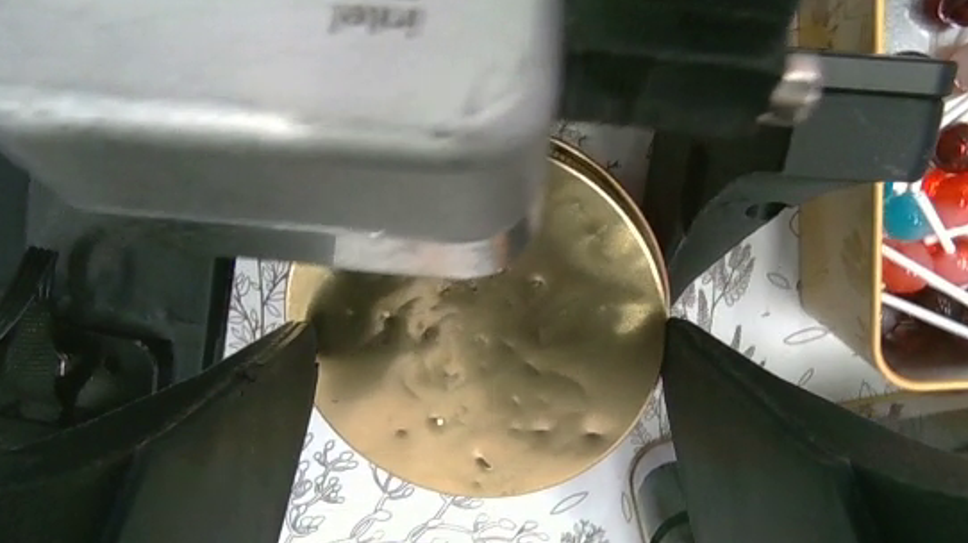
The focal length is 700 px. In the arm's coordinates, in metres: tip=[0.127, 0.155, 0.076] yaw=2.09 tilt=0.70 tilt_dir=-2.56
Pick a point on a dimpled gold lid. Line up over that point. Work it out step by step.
Dimpled gold lid: pixel (486, 386)
Where the gripper would land: (487, 337)
Offset right in the image ≈ 0.000 m
Offset up in the image ≈ -0.012 m
Image right, in the arm's axes = (cos(yaw), sin(yaw)) = (cos(2.09), sin(2.09)) = (-0.496, 0.868)
Image up, in the arm's axes = (-sin(yaw), cos(yaw)) = (-0.868, -0.496)
Move = offset right × image right + offset up × image up = 0.000 × (-0.496, 0.868) + (-0.012) × (-0.868, -0.496) = (0.010, 0.006) m
New position = tip + move = (0.127, 0.155) + (0.010, 0.006) = (0.137, 0.161) m
Distance to move = √(0.010² + 0.006²) = 0.012 m
Lined up before moving (within 0.02 m)? 0.012 < 0.02, so yes
